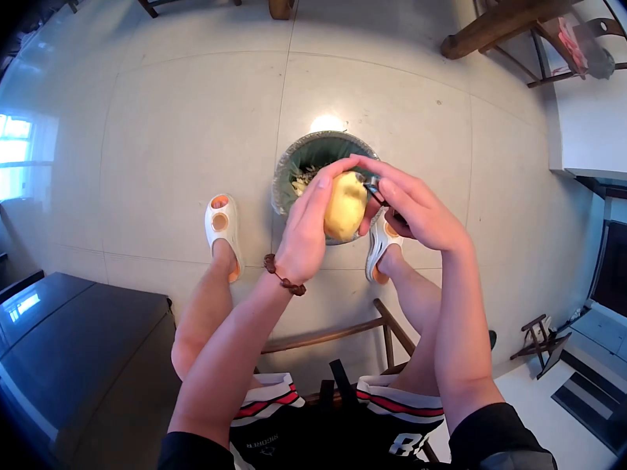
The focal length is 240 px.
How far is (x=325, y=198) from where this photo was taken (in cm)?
24.0

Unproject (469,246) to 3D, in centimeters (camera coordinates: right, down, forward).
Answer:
(19.1, 1.5, 25.0)

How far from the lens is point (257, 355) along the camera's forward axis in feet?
0.87

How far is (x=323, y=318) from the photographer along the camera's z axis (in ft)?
2.98

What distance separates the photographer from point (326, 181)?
0.24 metres

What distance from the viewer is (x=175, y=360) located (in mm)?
291

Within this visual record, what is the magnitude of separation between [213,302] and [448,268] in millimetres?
437

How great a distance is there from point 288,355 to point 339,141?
33.80 inches

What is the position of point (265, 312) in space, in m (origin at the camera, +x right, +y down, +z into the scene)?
(-0.053, 0.085, 0.252)

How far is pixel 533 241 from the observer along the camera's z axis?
99.5cm

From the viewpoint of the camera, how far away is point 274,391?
0.37 metres

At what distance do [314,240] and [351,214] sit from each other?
5.8 cm

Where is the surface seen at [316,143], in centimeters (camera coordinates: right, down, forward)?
(0.6, -21.7, 54.7)

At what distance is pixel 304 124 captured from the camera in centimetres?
75.4

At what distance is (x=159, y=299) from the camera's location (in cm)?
78.8

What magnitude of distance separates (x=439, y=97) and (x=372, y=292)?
2.791ft
